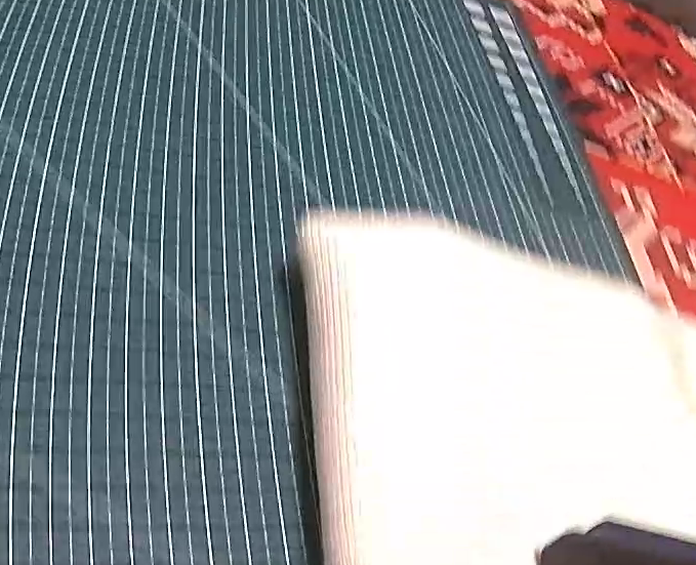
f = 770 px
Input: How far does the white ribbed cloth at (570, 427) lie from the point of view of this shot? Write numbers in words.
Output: Twenty-two centimetres
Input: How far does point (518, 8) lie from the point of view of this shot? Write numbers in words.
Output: Forty-six centimetres
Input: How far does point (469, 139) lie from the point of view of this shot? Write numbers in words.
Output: Thirty-four centimetres
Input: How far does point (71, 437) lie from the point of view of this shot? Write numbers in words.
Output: Nineteen centimetres
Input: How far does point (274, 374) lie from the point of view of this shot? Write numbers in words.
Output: Twenty-two centimetres
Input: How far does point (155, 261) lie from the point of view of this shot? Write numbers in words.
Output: Twenty-three centimetres
